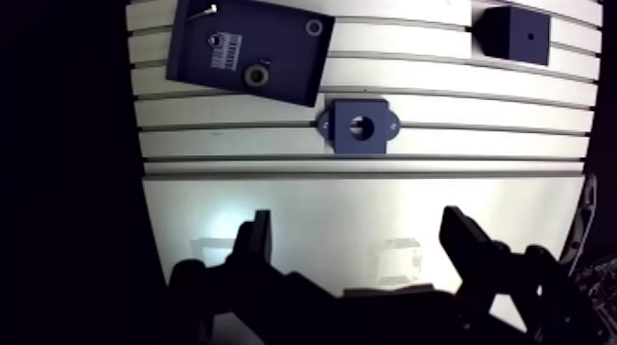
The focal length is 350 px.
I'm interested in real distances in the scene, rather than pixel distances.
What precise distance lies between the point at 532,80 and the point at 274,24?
41.3 cm

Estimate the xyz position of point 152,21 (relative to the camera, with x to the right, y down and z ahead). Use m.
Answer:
(-0.205, -0.223, 0.444)

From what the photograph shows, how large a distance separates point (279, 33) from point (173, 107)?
19.0cm

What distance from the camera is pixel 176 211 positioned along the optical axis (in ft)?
1.786

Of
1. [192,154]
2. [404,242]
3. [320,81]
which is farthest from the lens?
[404,242]

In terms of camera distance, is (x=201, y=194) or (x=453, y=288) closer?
(x=201, y=194)

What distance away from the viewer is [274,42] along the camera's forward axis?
452 mm

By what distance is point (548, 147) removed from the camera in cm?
49.9

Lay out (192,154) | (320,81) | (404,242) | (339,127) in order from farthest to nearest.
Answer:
(404,242) > (192,154) > (339,127) > (320,81)

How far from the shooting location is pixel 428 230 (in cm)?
55.1

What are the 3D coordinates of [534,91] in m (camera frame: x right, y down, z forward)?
(0.390, -0.138, 0.464)

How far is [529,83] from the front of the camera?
0.460 meters

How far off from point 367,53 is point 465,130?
0.630 feet

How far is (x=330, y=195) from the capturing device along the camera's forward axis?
532 millimetres

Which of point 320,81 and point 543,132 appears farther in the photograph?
point 543,132

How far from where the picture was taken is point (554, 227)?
0.542m

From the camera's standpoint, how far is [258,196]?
532 mm

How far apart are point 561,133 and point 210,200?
616 millimetres

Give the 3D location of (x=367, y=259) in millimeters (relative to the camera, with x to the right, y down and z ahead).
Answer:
(122, 140, 574)

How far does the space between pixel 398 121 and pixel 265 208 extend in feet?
0.777

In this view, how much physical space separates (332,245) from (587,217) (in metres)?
0.525

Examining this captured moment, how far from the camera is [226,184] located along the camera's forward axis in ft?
1.724
